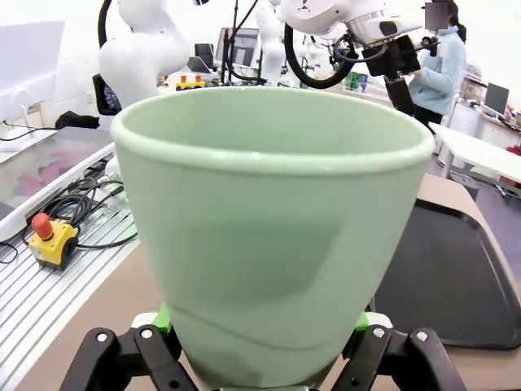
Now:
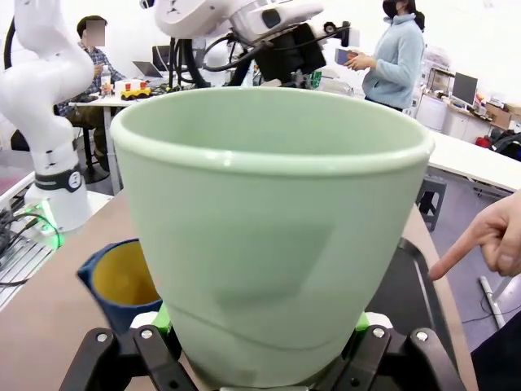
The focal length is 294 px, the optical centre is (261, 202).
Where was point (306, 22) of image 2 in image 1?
[406, 34]
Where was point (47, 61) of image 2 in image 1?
[153, 36]
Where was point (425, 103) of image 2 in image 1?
[458, 110]
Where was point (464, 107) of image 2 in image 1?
[495, 117]
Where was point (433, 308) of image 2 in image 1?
[495, 265]
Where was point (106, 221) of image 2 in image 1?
hidden
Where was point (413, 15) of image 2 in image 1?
[456, 27]
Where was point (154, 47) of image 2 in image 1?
[196, 44]
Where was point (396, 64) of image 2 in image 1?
[440, 73]
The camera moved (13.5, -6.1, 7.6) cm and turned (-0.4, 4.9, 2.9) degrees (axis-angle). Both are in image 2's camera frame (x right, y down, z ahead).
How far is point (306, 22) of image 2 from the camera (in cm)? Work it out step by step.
Same point in image 1: (406, 34)
Lens distortion: too large to triangulate
Depth ≈ 33.2 cm
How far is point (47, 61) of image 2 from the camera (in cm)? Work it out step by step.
Same point in image 1: (153, 36)
Lens distortion: too large to triangulate
Depth ≈ 42.4 cm
